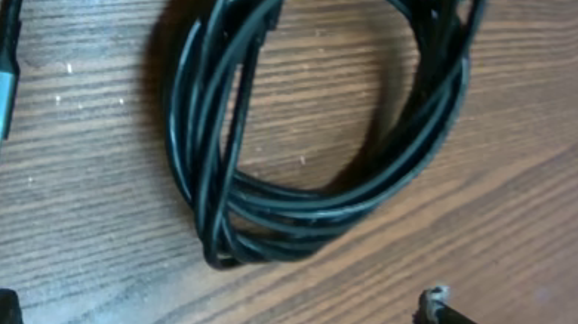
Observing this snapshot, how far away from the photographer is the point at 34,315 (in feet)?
0.515

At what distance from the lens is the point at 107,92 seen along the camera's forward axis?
152 mm

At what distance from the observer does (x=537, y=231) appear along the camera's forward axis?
305 millimetres

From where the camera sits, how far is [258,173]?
0.192 metres

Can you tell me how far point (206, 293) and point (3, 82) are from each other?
0.362 feet

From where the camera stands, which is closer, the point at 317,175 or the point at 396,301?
the point at 317,175

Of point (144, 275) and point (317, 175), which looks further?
point (317, 175)

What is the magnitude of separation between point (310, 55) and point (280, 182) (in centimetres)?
5.2

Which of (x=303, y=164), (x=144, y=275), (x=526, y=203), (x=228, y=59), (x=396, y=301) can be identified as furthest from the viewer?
(x=526, y=203)

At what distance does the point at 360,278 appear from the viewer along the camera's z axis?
0.237 metres

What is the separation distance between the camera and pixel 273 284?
0.687ft

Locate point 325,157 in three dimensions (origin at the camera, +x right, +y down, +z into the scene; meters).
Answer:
(0.015, -0.002, 0.207)

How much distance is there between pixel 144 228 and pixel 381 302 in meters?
0.133

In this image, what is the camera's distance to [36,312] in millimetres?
157

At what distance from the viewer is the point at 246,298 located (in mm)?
204

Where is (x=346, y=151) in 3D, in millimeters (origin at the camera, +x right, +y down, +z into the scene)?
(24, -5, 212)

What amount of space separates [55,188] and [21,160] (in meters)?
0.014
